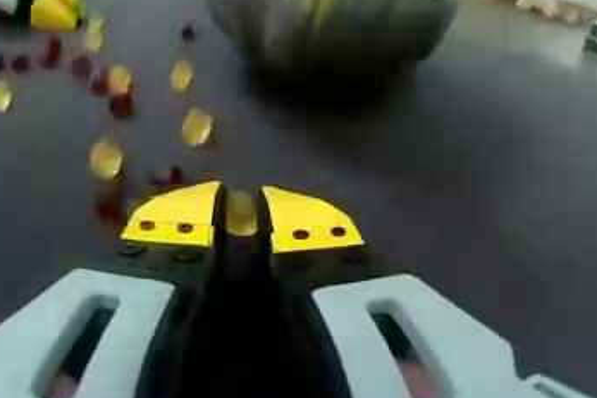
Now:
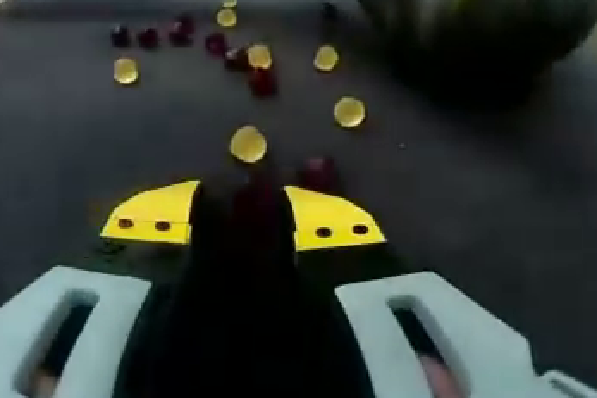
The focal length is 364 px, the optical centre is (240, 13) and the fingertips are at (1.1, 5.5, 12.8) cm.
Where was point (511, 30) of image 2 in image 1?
[357, 44]
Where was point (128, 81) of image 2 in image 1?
[3, 105]
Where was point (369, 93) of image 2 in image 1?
[221, 108]
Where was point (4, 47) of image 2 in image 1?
out of view
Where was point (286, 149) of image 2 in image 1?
[141, 164]
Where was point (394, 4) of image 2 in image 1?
[239, 25]
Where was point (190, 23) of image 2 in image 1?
[58, 46]
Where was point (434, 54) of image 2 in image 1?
[282, 68]
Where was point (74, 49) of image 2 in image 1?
out of view
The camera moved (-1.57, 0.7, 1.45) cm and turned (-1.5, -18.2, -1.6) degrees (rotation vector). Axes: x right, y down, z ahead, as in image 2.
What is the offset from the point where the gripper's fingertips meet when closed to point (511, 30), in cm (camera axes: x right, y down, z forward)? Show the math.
Match in image 1: (357, 44)
Lens distortion: too large to triangulate
Depth by eye ≈ 13.3 cm
Right of the camera ≈ 12.4 cm
Down from the camera ≈ 0.7 cm
From the fingertips = (right, down, depth) - fingertips = (12.4, 0.7, 13.3) - (1.1, 5.5, 12.8) = (11.3, -4.8, 0.5) cm
Between the fingers? no
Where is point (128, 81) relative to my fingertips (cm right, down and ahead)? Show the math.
Match in image 1: (3, 105)
Lens distortion: too large to triangulate
Depth by eye ≈ 19.8 cm
Right of the camera ≈ -6.4 cm
Down from the camera ≈ 3.9 cm
From the fingertips = (right, down, depth) - fingertips = (-6.4, 3.9, 19.8) - (1.1, 5.5, 12.8) = (-7.5, -1.6, 7.0) cm
Between the fingers? no
